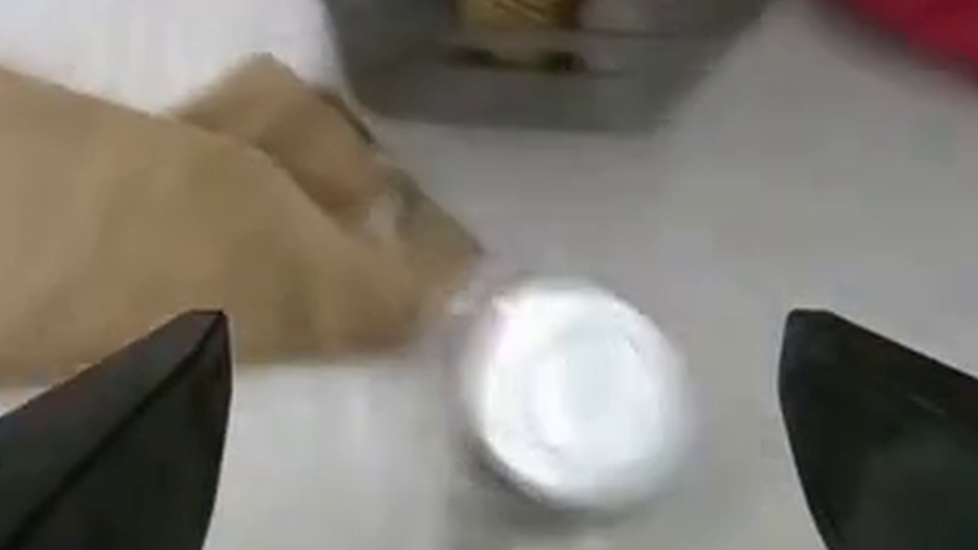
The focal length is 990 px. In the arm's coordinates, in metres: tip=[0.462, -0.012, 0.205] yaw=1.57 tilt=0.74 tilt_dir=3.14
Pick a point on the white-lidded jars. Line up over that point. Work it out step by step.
White-lidded jars: pixel (573, 389)
Spot straight below the gripper: (459, 514)
Offset right in the picture: about 0.021 m
Offset up in the picture: about 0.017 m
Picture right, in the arm's axes = (cos(yaw), sin(yaw)) = (cos(1.57), sin(1.57)) = (0.001, 1.000)
Picture up, in the arm's axes = (-sin(yaw), cos(yaw)) = (-1.000, 0.001)
Move = offset right * picture right + offset up * picture up = 0.021 * (0.001, 1.000) + 0.017 * (-1.000, 0.001) = (-0.017, 0.021) m
New position = tip + move = (0.462, -0.012) + (-0.017, 0.021) = (0.445, 0.009) m
Distance to move = sqrt((-0.017)^2 + 0.021^2) = 0.027 m
Already lined up (within 0.02 m)? 0.027 >= 0.02, so no
